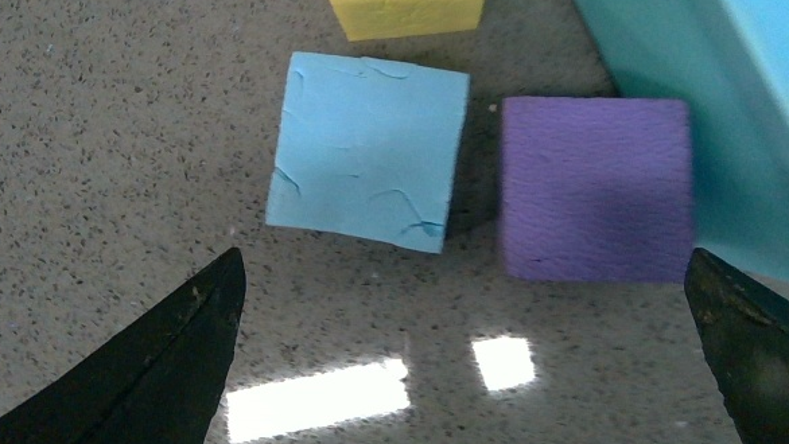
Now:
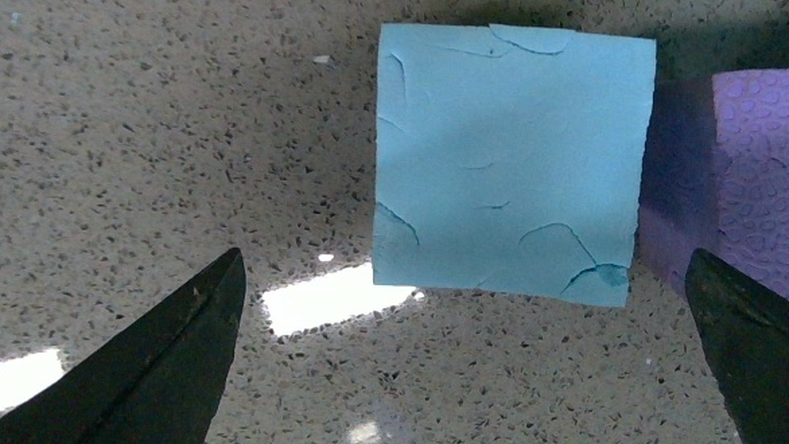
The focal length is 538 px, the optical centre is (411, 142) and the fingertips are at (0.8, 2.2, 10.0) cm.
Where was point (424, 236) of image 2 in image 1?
[305, 191]
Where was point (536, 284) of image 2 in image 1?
[377, 231]
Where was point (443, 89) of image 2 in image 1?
[327, 95]
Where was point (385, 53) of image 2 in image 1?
[293, 69]
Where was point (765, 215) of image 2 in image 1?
[535, 193]
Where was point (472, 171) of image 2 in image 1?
[341, 150]
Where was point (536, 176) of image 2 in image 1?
[384, 157]
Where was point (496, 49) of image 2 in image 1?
[364, 72]
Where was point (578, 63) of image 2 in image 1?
[417, 85]
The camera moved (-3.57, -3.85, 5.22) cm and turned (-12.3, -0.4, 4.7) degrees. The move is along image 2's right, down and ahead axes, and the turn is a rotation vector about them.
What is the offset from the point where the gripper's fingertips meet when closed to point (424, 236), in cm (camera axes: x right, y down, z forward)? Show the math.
In image 1: (305, 191)
Lens distortion: small
With the camera's turn undone = (305, 191) rotated by (12.3, 0.4, -4.7) degrees = (308, 84)
Parallax in y = 84 - 236 = -152 px
Pixels from centre = 84 - 142 = -58 px
Depth = (focal length * move down - pixels from centre * move ahead) / parallax = (538 * (-3.85) - (-58) * 5.22) / (-152) = (-2071.3 - (-302.76)) / (-152) = -1768.54 / (-152) = 11.6 cm
Right of the camera = (x - centre x) * depth / focal length = (424 - 411) * 11.6 / 538 = 0.3 cm
Down from the camera = (y - centre y) * depth / focal length = (236 - 142) * 11.6 / 538 = 2.0 cm
From the fingertips = (right, down, depth) - fingertips = (0.3, 2.0, 11.6) - (0.8, 2.2, 10.0) = (-0.5, -0.2, 1.6) cm
Between the fingers? maybe
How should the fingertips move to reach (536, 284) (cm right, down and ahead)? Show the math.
In image 1: (377, 231)
Lens distortion: small
With the camera's turn undone = (377, 231) rotated by (12.3, 0.4, -4.7) degrees = (384, 117)
Parallax in y = 117 - 284 = -167 px
Pixels from centre = 117 - 142 = -25 px
Depth = (focal length * move down - pixels from centre * move ahead) / parallax = (538 * (-3.85) - (-25) * 5.22) / (-167) = (-2071.3 - (-130.5)) / (-167) = -1940.8 / (-167) = 11.6 cm
Right of the camera = (x - centre x) * depth / focal length = (536 - 411) * 11.6 / 538 = 2.7 cm
Down from the camera = (y - centre y) * depth / focal length = (284 - 142) * 11.6 / 538 = 3.1 cm
From the fingertips = (right, down, depth) - fingertips = (2.7, 3.1, 11.6) - (0.8, 2.2, 10.0) = (1.9, 0.9, 1.6) cm
Between the fingers? maybe
